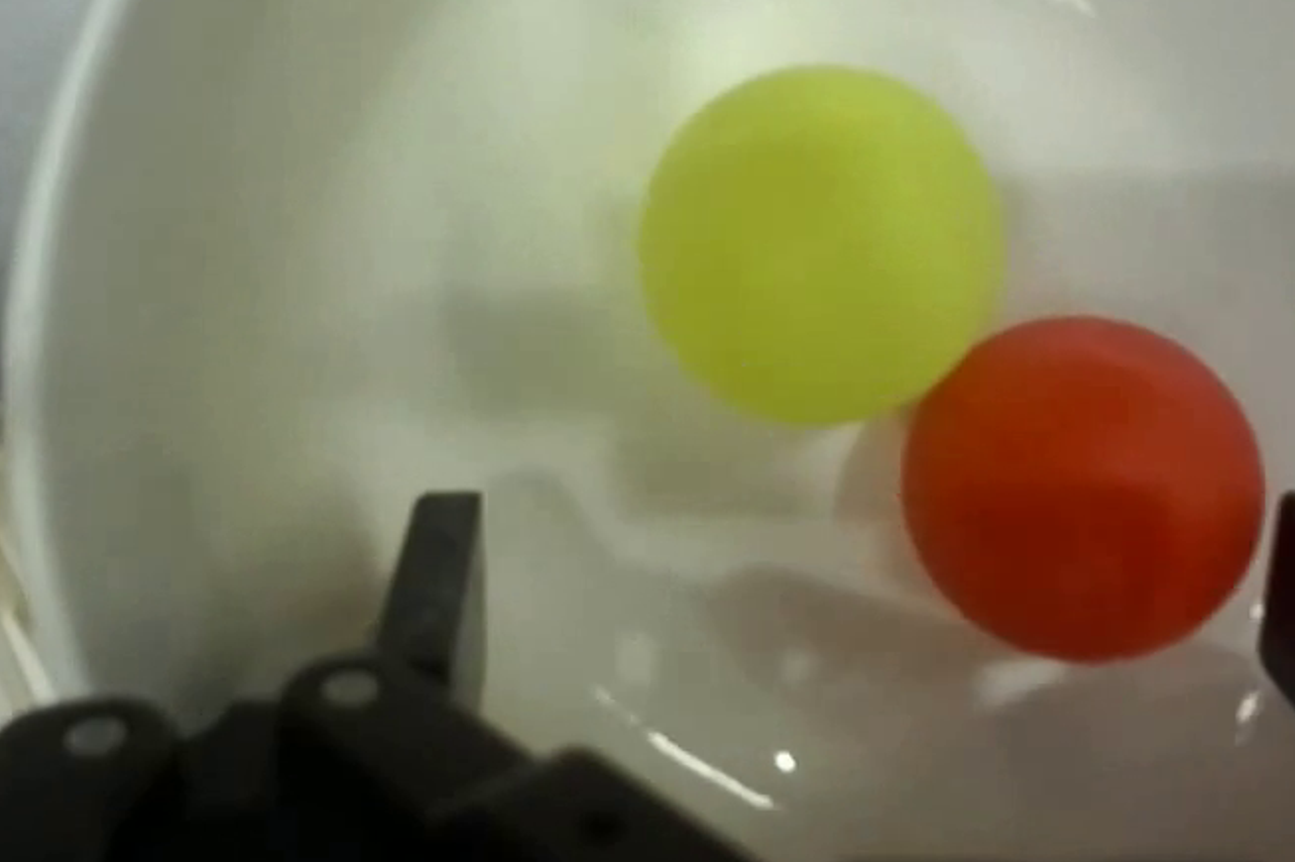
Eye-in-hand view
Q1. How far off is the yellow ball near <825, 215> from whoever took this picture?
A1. 0.168 m.

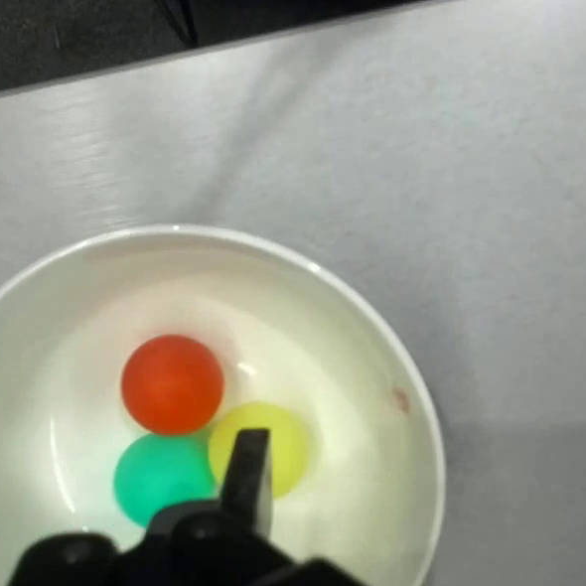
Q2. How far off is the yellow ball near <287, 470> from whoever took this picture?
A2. 0.290 m.

